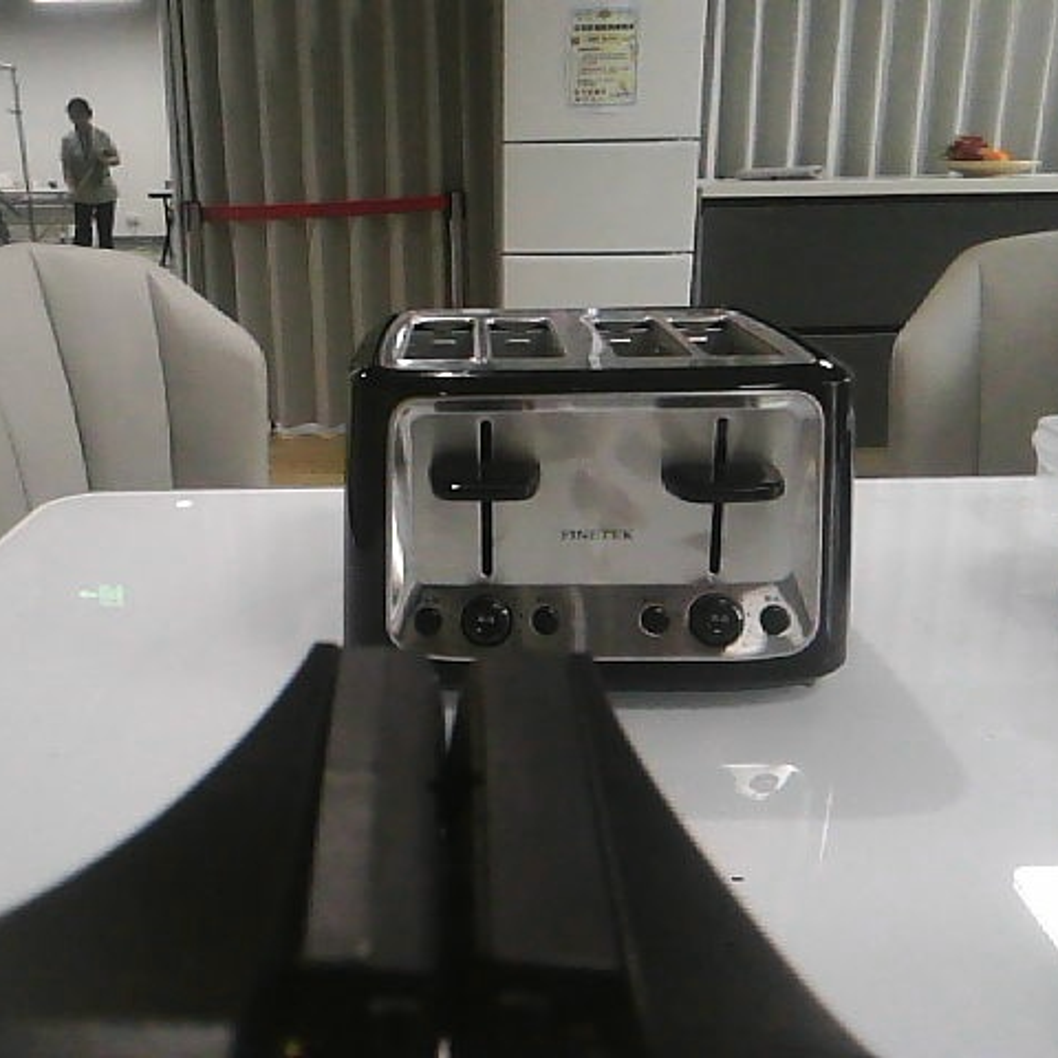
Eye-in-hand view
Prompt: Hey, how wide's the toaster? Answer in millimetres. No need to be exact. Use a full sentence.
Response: The real width of the toaster is roughly 249 mm.

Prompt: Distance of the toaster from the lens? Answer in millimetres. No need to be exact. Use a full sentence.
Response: The camera is separated from the toaster by 537 mm.

